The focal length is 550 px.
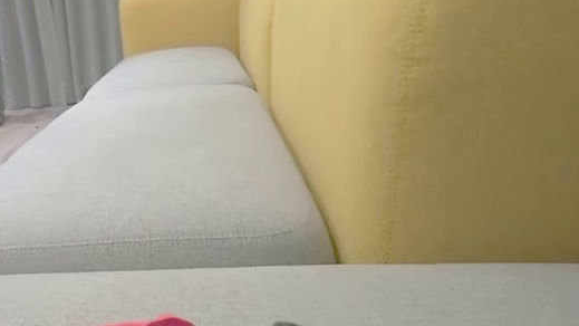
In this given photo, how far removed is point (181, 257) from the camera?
651 millimetres

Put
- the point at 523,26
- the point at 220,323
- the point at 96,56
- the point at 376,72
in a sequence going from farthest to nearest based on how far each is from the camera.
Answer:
the point at 96,56
the point at 376,72
the point at 523,26
the point at 220,323

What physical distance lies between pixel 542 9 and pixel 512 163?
5.40 inches

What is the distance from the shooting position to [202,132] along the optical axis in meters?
1.034

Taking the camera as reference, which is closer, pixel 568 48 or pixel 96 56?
pixel 568 48

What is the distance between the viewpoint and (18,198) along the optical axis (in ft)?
2.368

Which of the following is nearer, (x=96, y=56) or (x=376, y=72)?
(x=376, y=72)

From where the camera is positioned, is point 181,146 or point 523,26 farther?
point 181,146

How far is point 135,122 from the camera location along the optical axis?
1125 mm

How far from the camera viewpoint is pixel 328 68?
0.838 m

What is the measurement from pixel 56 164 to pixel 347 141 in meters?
0.454

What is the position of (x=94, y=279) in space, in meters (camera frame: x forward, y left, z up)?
(0.461, 0.170, -0.098)

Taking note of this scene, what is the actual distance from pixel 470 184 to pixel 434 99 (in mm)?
95

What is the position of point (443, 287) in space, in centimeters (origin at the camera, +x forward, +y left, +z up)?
(45.9, -11.9, -9.8)

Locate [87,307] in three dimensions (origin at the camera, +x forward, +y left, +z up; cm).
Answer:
(39.8, 15.4, -10.8)

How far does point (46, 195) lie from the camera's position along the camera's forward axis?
28.55 inches

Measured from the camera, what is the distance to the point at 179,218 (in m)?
0.683

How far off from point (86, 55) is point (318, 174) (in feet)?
10.824

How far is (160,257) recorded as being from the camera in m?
0.647

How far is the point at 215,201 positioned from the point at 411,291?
33.5 cm

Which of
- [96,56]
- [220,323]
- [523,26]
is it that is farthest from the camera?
[96,56]

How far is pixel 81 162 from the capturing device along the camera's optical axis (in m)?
0.855

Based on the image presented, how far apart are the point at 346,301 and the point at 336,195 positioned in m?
0.339
